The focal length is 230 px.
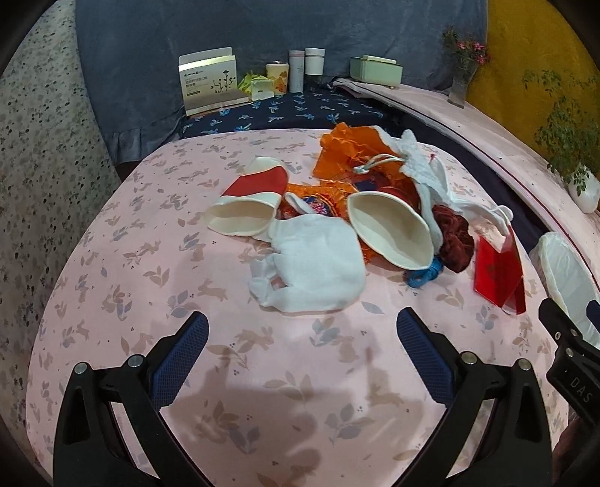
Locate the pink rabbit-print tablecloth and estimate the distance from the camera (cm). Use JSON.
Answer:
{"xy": [113, 285], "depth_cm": 18.6}

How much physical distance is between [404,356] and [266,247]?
15.7cm

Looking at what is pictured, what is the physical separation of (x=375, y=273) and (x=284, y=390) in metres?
0.13

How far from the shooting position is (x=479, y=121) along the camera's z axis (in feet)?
2.04

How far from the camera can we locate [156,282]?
0.19 metres

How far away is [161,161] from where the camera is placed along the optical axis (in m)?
0.36

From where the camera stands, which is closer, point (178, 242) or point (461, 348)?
point (461, 348)

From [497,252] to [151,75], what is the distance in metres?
1.01

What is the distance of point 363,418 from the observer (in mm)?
121

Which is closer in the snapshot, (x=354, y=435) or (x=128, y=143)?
(x=354, y=435)

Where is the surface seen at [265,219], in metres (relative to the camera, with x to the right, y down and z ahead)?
(-0.031, -0.020, 0.198)

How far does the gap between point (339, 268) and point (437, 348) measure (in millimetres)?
108

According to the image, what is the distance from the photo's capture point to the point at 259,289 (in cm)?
17.7

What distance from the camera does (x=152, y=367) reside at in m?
0.06

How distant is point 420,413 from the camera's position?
0.388ft

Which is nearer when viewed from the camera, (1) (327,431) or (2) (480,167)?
(1) (327,431)

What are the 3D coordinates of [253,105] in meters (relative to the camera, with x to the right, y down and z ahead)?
(-0.151, -0.443, 0.637)

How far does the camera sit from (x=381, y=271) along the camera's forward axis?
204mm
